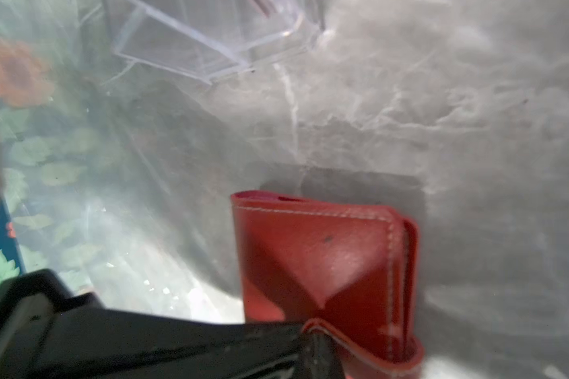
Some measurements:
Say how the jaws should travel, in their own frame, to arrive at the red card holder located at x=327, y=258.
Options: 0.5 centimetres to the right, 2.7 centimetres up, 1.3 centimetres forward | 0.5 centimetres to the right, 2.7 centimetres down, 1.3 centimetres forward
0.5 centimetres to the right, 2.7 centimetres up, 1.3 centimetres forward
